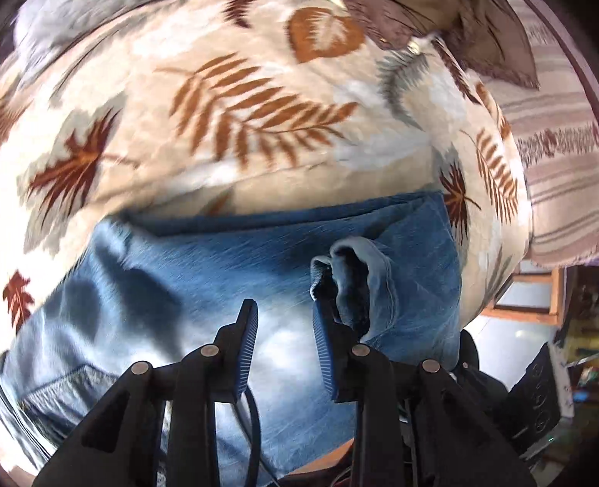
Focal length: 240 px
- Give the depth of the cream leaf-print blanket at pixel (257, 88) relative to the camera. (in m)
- The depth is 0.179 meters.
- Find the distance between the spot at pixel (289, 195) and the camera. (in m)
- 0.173 meters or so.
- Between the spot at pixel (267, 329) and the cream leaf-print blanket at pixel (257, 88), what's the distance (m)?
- Estimated: 0.200 meters.
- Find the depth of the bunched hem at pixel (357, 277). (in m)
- Roughly 0.131 meters.
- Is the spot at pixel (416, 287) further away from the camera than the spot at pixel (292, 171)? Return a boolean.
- False
